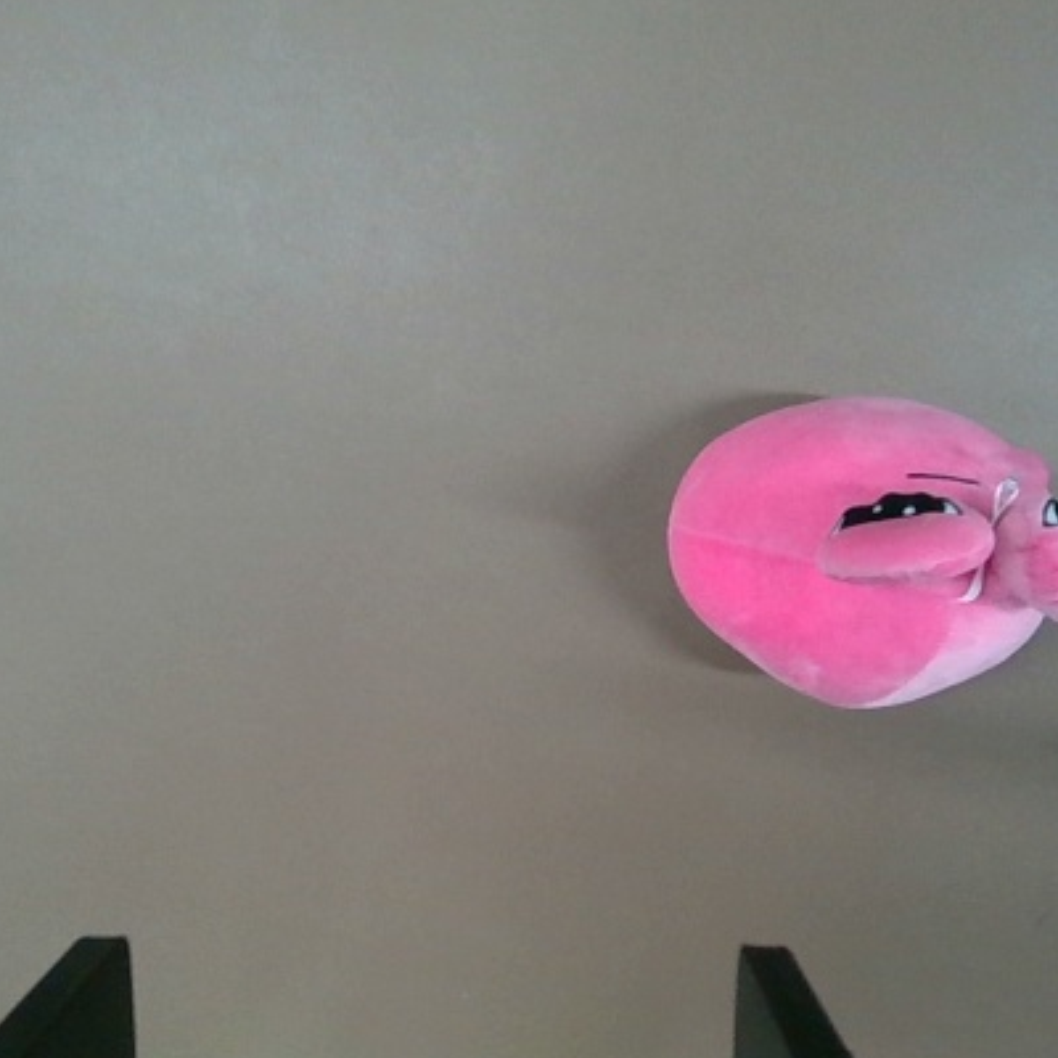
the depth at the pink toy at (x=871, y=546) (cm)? Approx. 39.6 centimetres.
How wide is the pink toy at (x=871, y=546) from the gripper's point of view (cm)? Approx. 16.4 centimetres.
